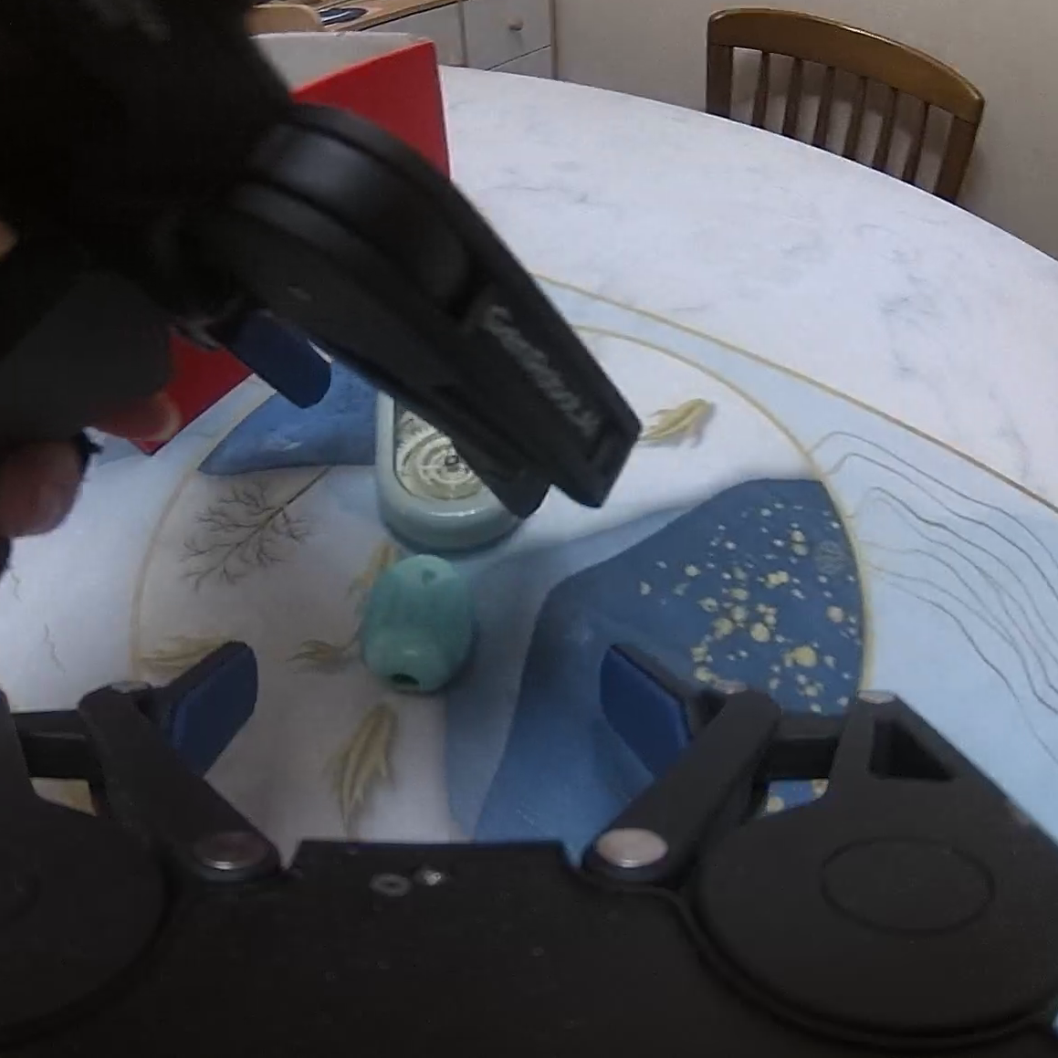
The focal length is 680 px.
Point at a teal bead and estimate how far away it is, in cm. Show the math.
Position in the image: (420, 606)
Opposite edges: (411, 690), (425, 555)
Size in the image = sqrt((425 - 411)^2 + (690 - 555)^2) = 136 px
Real size: about 3.8 cm
Depth = focal length * real size / size in the image = 680 * 3.8 / 136 = 19.0 cm
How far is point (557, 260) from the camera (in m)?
0.33
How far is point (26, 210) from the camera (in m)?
0.08
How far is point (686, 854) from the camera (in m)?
0.06
